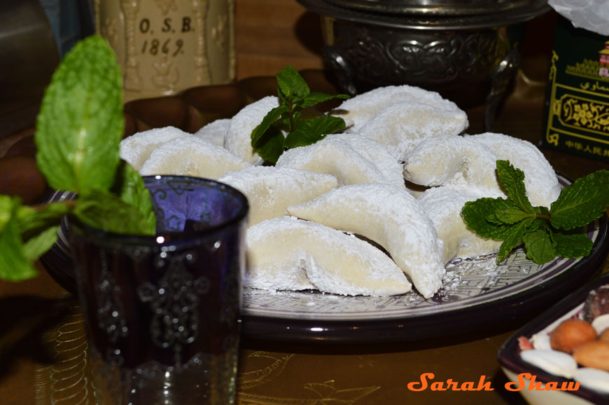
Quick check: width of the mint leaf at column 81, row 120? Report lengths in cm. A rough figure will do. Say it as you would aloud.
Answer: Three centimetres.
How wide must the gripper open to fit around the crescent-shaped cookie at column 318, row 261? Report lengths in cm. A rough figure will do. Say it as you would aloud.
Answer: Three centimetres.
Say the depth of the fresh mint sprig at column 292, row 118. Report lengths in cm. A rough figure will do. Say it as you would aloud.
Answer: Fifty-nine centimetres.
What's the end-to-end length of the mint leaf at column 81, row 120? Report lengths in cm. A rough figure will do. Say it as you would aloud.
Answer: Five centimetres.
